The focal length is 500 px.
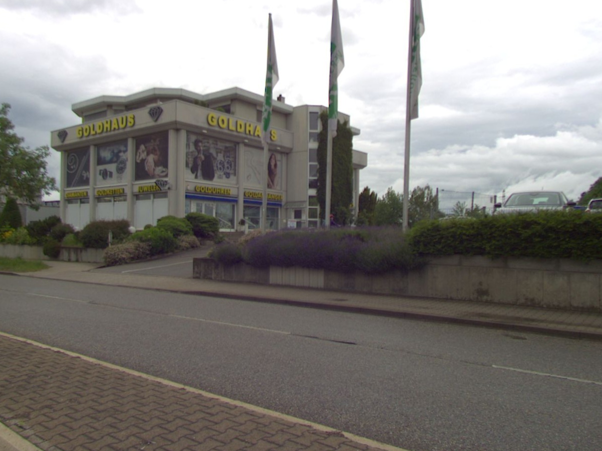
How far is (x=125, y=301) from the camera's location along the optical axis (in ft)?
38.4

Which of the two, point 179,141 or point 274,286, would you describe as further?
point 179,141

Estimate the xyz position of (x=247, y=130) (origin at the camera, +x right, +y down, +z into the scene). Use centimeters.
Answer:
(-425, -732, 3928)

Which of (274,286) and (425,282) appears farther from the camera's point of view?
(274,286)

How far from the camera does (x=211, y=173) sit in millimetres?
37278

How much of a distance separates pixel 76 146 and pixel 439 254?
1469 inches

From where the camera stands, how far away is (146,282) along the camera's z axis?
1661 cm

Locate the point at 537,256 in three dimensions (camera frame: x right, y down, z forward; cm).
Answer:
(495, 63, 1097)

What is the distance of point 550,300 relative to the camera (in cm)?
1079

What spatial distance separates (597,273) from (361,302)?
470 centimetres

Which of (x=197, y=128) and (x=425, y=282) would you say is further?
(x=197, y=128)

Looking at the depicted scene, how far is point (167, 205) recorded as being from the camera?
34.5 metres

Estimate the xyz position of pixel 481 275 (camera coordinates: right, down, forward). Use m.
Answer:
(4.02, 1.10, 11.60)

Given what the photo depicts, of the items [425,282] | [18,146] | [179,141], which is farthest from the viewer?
[179,141]

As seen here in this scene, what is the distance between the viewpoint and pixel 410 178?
14.0 m

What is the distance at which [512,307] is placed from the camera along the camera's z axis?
428 inches

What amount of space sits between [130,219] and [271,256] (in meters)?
25.4

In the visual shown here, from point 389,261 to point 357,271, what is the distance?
3.43 ft

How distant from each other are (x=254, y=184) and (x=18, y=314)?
32629mm

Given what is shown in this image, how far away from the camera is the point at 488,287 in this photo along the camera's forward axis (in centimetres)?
1152

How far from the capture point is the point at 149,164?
119ft

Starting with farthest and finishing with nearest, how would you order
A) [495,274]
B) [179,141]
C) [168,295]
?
[179,141] > [168,295] > [495,274]

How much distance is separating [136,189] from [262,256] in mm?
24839
